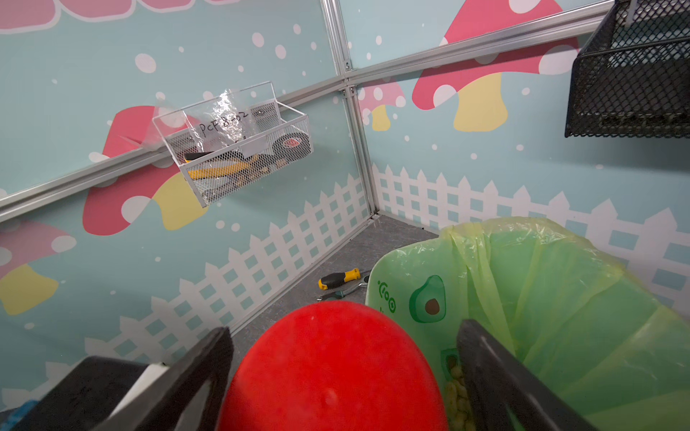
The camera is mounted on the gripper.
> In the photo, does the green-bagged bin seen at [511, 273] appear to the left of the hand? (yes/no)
No.
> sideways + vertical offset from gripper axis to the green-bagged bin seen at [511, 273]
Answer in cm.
19.6 centimeters right, 9.8 centimeters down.
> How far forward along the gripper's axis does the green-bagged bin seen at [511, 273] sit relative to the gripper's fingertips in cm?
15.6 centimeters.
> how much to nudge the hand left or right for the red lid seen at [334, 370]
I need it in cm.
0.2 centimeters left.
